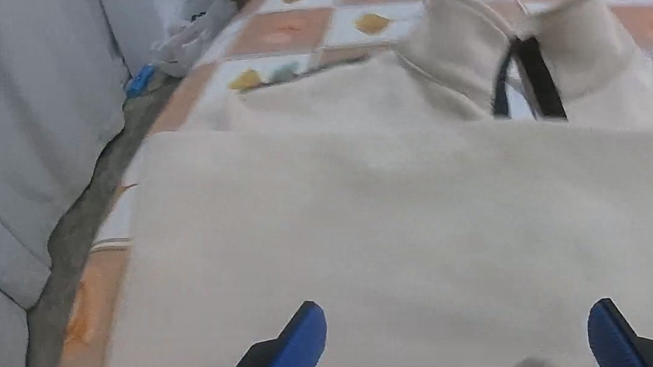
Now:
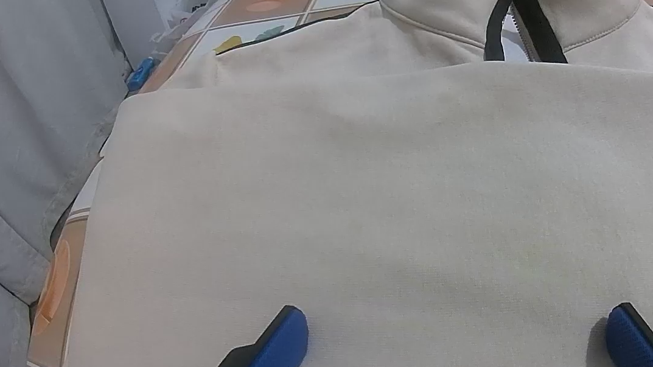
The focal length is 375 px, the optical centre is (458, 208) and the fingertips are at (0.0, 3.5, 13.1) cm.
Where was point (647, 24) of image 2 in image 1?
[640, 73]
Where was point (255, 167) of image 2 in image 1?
[288, 214]
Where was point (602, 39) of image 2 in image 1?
[598, 93]
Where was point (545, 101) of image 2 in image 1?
[546, 157]
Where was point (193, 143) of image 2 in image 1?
[227, 188]
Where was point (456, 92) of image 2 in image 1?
[468, 148]
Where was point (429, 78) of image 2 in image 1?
[443, 134]
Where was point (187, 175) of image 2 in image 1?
[223, 219]
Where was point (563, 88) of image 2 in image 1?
[562, 145]
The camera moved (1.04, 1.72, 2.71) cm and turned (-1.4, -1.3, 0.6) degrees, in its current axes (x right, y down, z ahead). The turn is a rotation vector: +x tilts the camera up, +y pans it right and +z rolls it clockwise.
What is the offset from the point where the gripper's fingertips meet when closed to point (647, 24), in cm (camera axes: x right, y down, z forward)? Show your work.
In image 1: (640, 73)
Lens distortion: too large to triangulate
Estimated depth: about 21.1 cm
Right of the camera: about 12.9 cm
Down from the camera: about -12.6 cm
Offset = (right, down, depth) - fingertips = (12.9, -12.6, 21.1) - (0.0, 3.5, 13.1) = (12.9, -16.1, 8.0) cm
Between the fingers? no
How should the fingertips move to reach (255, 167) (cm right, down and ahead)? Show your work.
In image 1: (288, 214)
Lens distortion: too large to triangulate
Estimated depth: about 14.9 cm
Right of the camera: about -9.1 cm
Down from the camera: about -1.8 cm
Offset = (right, down, depth) - fingertips = (-9.1, -1.8, 14.9) - (0.0, 3.5, 13.1) = (-9.1, -5.3, 1.8) cm
Between the fingers? no
